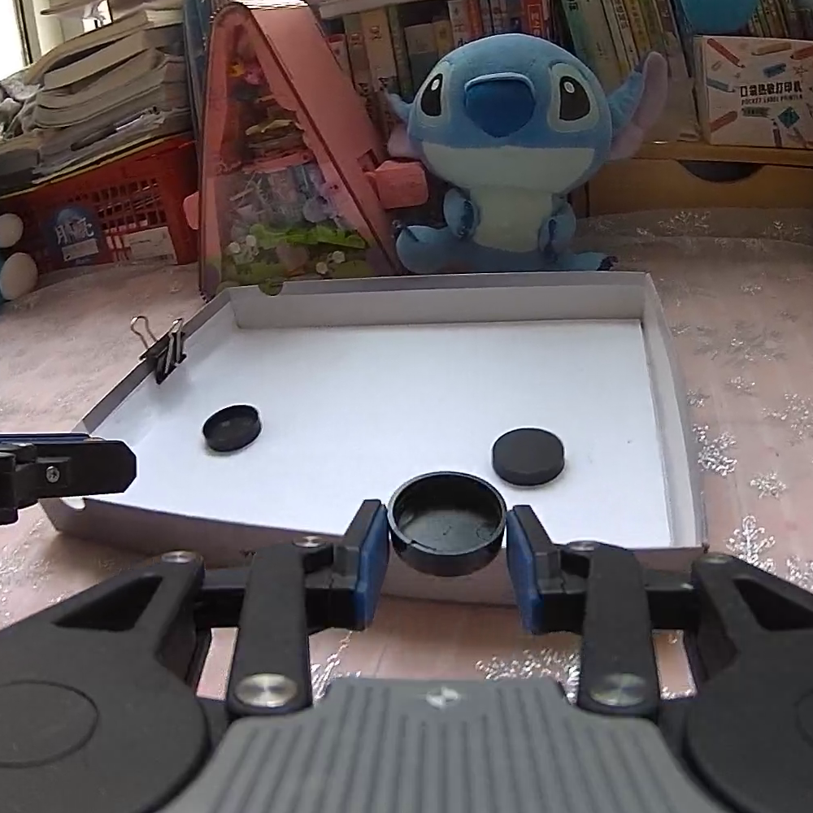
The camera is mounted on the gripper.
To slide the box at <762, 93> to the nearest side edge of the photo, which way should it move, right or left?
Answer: Right.
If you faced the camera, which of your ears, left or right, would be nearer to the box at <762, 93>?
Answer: Left.
